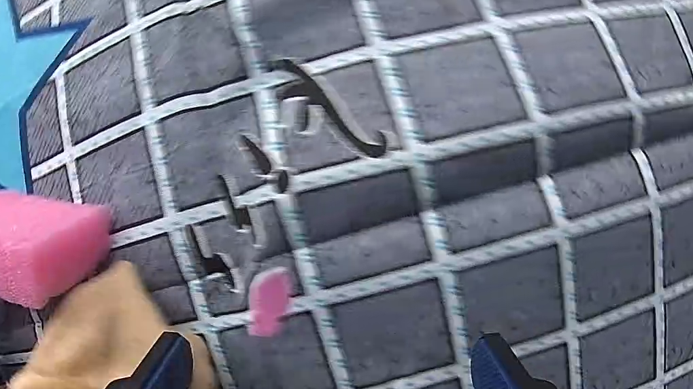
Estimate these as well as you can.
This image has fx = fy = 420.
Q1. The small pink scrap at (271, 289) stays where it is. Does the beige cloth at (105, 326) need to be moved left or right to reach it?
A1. right

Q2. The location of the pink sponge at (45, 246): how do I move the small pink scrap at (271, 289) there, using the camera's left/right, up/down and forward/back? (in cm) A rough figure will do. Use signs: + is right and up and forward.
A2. [-8, 1, -2]

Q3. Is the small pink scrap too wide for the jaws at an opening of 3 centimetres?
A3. no

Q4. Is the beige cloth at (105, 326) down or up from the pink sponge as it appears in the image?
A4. down

